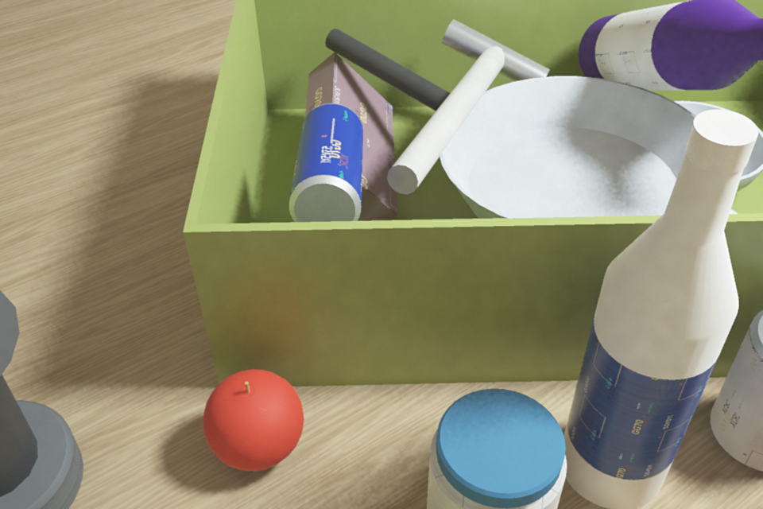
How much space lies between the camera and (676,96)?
94.3 cm

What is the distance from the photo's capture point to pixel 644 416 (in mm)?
506

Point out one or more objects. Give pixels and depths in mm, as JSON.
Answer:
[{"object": "can", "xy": [328, 166], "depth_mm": 602}, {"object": "bottle", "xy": [659, 327], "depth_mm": 455}]

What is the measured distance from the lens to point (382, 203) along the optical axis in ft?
2.50

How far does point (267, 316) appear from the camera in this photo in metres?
0.60

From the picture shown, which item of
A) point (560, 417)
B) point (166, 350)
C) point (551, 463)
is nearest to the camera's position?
point (551, 463)

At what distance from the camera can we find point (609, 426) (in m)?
0.53

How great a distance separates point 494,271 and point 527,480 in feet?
0.53

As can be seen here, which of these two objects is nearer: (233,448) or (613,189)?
(233,448)

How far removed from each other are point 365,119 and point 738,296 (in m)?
0.39

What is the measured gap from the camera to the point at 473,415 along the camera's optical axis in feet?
1.64

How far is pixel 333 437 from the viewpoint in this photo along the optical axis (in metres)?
0.63

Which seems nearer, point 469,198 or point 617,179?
point 469,198

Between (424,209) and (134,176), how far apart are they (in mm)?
307

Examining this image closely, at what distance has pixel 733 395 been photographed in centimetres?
58.7

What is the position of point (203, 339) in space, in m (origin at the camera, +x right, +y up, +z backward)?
(-0.152, -0.072, -0.700)

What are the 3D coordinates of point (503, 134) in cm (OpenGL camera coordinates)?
(11.9, 11.7, -79.8)

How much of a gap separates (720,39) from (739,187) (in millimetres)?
187
